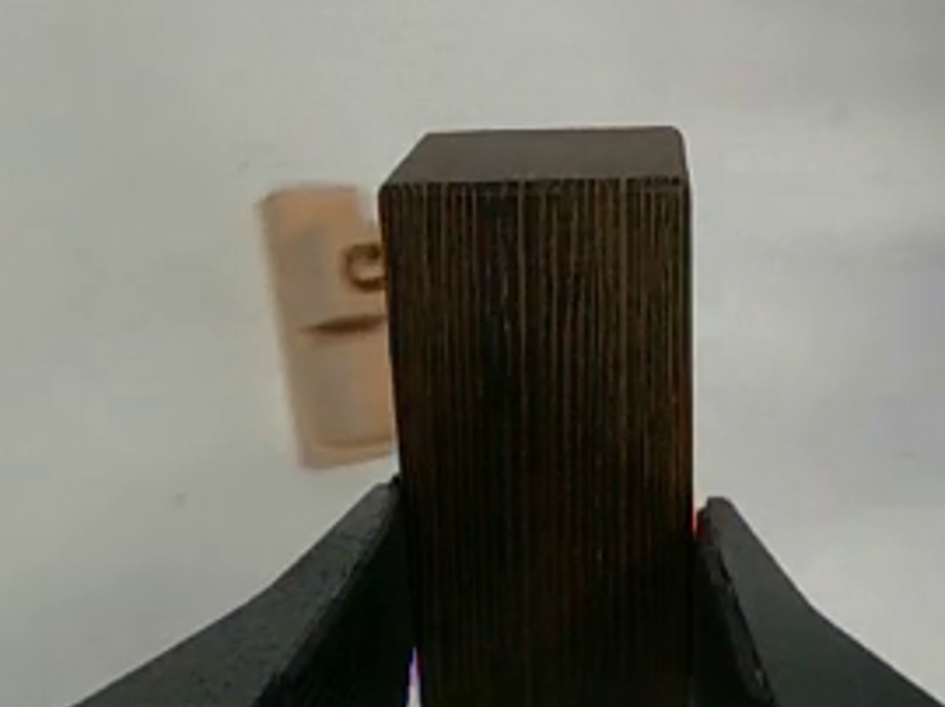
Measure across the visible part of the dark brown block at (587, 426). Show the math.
True size ≈ 2.9 cm
Endpoints: (398, 430), (692, 424)
Size in the image = √((692 - 398)² + (430 - 424)²) = 294 px
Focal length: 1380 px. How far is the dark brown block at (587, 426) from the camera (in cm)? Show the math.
Depth = focal length × true size / size in the image = 1380 × 2.9 / 294 = 13.6 cm
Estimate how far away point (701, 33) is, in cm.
56.3
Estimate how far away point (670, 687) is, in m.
0.144
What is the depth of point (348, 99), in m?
0.471
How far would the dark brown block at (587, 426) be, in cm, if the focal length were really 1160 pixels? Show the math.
Depth = focal length × true size / size in the image = 1160 × 2.9 / 294 = 11.4 cm
